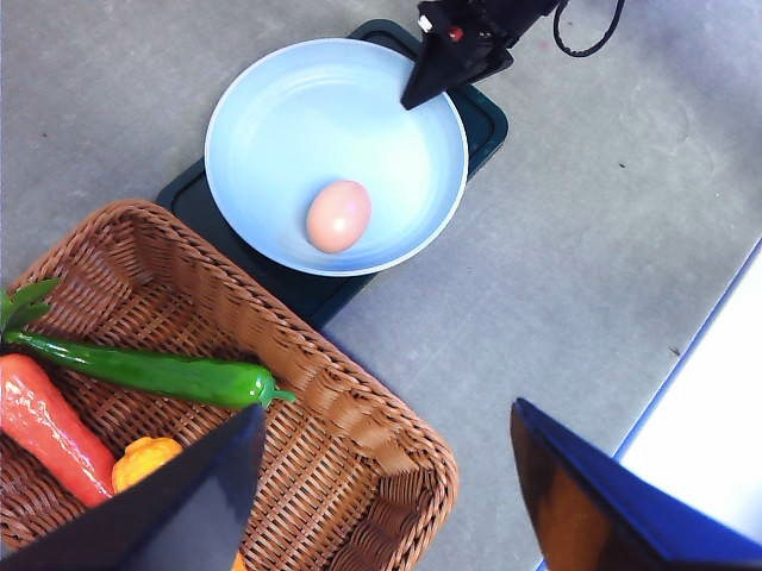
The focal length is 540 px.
(1) What gripper opening do I need for the pinkish-brown egg @ (338, 217)? Tell me briefly.
Solution: Looks like 4.8 cm.
(2) Give the depth of the green pepper @ (156, 374) relative to the camera. Tell me briefly.
Solution: Close to 35.5 cm.
(3) How far from the red-orange vegetable @ (47, 422) is the black tray @ (483, 120)? Tell me briefly.
Solution: Straight line: 39.4 cm.
(4) Say the depth of the red-orange vegetable @ (47, 422). Tell me briefly.
Solution: Roughly 32.6 cm from the viewpoint.
